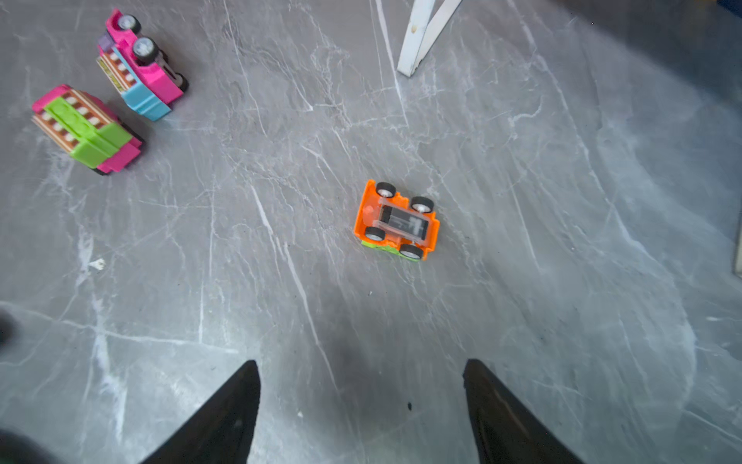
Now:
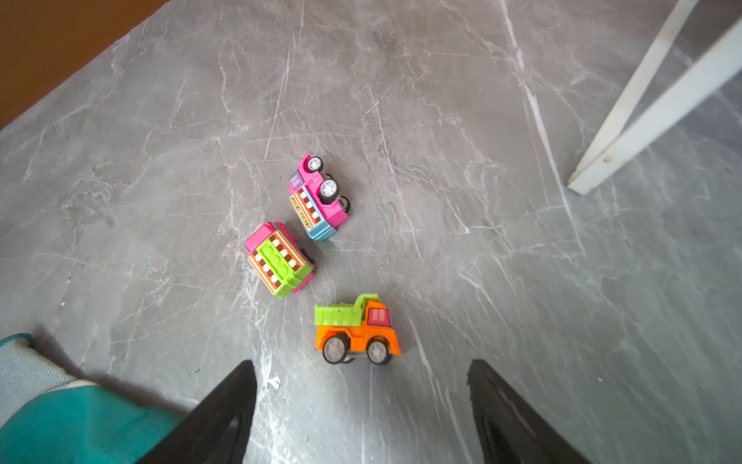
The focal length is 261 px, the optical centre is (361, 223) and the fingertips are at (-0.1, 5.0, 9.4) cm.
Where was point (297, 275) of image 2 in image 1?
[103, 135]
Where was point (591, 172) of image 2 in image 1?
[406, 46]
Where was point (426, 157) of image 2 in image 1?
[274, 41]
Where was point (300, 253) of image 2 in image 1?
[110, 117]
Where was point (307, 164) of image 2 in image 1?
[117, 22]
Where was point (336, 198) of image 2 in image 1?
[157, 61]
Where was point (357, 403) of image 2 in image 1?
[195, 268]
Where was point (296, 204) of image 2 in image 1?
[105, 66]
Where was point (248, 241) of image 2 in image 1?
[36, 104]
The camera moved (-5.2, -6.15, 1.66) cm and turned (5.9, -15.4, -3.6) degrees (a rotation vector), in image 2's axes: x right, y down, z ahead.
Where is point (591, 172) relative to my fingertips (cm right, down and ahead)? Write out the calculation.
Match in image 1: (406, 46)
Lens distortion: small
Corrected for the turn = (406, 46) rotated by (-5.9, 15.4, 3.6) degrees = (489, 75)
Parallax in x = 489 - 591 = -102 px
Pixels from centre = 489 - 361 = 128 px
Depth = (focal length · move right - pixels from centre · move ahead) / parallax = (261 · (-5.2) - 128 · 1.66) / (-102) = (-1357.2 - 212.48) / (-102) = -1569.68 / (-102) = 15.4 cm
Right of the camera ≈ 13.6 cm
Down from the camera ≈ -2.8 cm
Offset = (right, down, depth) - fingertips = (13.6, -2.8, 15.4) - (-0.1, 5.0, 9.4) = (13.7, -7.8, 6.0) cm
Would closing now pinch that exact spot? no
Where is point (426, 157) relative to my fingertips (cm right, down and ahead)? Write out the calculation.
Match in image 1: (274, 41)
Lens distortion: small, but non-square pixels can throw off triangulation
Depth ≈ 20.0 cm
Right of the camera ≈ 5.0 cm
Down from the camera ≈ -4.7 cm
Offset = (right, down, depth) - fingertips = (5.0, -4.7, 20.0) - (-0.1, 5.0, 9.4) = (5.1, -9.7, 10.6) cm
Would closing now pinch that exact spot? no
